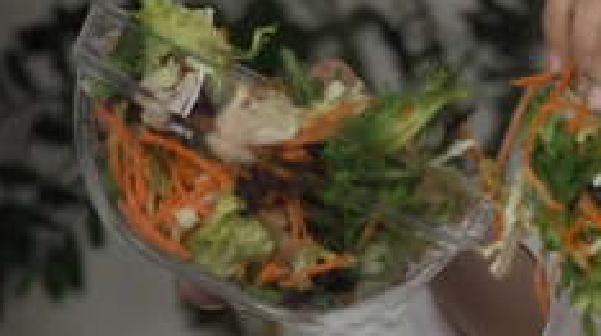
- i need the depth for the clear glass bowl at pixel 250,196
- Estimated at 4.7 ft.
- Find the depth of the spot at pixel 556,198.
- Its depth is about 4.6 ft.
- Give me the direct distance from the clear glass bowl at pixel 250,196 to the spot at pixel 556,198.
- The distance is about 0.5 ft.
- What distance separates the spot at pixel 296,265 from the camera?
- Approximately 4.8 ft.
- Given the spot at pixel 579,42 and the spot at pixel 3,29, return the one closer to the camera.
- The spot at pixel 579,42 is nearer the lens.
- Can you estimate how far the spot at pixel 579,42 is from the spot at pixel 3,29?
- About 6.5 ft, straight-line.
